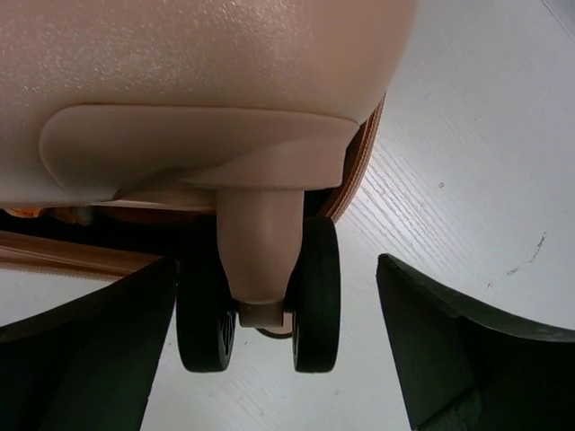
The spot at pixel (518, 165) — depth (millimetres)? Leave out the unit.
281
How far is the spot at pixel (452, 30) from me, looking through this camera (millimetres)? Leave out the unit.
267
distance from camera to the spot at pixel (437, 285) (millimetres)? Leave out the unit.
106
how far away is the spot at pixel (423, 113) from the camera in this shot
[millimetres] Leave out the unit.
273
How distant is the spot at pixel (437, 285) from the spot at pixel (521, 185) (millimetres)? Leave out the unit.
232
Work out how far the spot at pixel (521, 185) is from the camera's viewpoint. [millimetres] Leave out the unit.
283
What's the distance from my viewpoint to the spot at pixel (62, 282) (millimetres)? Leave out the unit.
277
